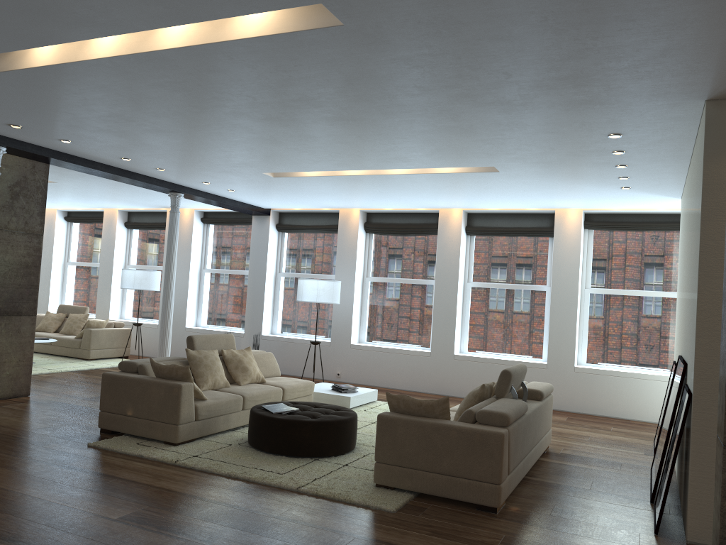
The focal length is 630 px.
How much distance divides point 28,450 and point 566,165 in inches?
226

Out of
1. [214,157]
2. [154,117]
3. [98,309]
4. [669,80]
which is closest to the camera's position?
[669,80]

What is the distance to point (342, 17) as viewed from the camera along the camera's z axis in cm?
341

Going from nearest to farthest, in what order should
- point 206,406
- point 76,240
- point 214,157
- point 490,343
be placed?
point 206,406
point 214,157
point 490,343
point 76,240

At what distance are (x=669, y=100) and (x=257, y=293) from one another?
8566 millimetres

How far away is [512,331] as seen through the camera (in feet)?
33.0

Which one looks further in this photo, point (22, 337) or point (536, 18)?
point (22, 337)

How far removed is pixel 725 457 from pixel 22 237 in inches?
302

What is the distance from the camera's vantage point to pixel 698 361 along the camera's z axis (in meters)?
4.24

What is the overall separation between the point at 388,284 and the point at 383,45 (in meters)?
7.42

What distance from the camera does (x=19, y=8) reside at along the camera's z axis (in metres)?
3.56

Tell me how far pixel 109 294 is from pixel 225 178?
6035 millimetres

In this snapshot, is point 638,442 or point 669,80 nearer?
point 669,80

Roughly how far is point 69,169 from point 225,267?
4.68 meters

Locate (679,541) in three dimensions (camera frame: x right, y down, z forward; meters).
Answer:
(2.12, 1.80, 4.22)

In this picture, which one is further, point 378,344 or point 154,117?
point 378,344

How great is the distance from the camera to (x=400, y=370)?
10.4 m

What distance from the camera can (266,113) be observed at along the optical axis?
17.5 ft

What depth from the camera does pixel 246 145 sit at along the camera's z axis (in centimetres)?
660

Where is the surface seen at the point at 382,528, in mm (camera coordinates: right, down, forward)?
(127, 1668, 4102)

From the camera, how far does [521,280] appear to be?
1007cm

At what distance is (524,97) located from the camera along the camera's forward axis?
451cm

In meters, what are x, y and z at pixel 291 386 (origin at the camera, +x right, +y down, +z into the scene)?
(-0.86, 1.37, 7.58)
